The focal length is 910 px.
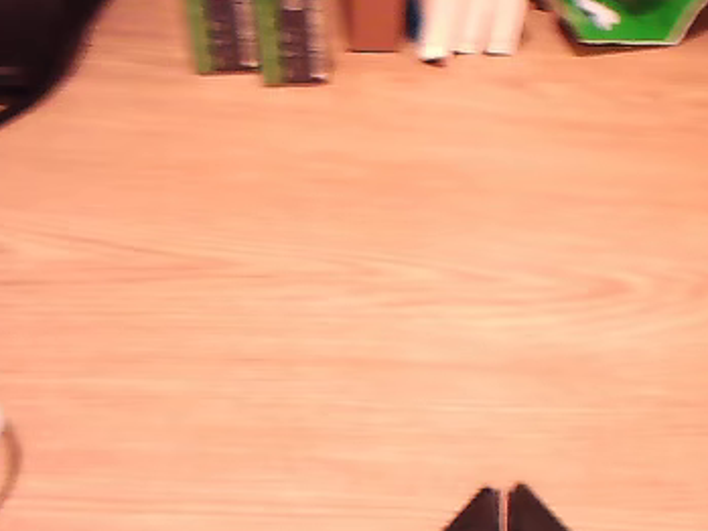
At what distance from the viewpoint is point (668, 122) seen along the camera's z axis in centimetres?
43.9

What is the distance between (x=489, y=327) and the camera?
32.5cm

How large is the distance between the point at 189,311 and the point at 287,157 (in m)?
0.11

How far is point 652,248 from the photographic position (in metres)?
0.36

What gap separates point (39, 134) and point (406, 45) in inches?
7.61

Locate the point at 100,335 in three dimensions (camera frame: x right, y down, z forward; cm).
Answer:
(-8.5, 2.4, 32.8)

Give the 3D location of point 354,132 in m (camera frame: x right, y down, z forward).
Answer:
(0.000, -0.062, 0.437)

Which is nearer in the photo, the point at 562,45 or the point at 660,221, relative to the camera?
the point at 660,221

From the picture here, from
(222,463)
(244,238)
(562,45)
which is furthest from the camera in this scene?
(562,45)

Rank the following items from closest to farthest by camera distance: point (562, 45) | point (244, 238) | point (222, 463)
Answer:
point (222, 463)
point (244, 238)
point (562, 45)

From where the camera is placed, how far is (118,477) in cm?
27.8

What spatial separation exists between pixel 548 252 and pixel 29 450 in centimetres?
19.6

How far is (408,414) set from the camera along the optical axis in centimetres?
29.2

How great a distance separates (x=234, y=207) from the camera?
38.8 centimetres

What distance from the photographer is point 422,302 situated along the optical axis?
1.104ft

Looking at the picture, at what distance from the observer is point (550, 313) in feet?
1.08

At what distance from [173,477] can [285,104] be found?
229 mm

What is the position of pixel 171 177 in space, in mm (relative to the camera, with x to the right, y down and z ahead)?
(-76, -37, 408)

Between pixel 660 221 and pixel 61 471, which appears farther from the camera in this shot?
pixel 660 221

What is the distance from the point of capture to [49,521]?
26.7 cm

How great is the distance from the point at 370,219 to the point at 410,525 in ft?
0.50

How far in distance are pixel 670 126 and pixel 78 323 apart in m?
0.28

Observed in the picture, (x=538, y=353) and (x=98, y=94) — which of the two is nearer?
(x=538, y=353)
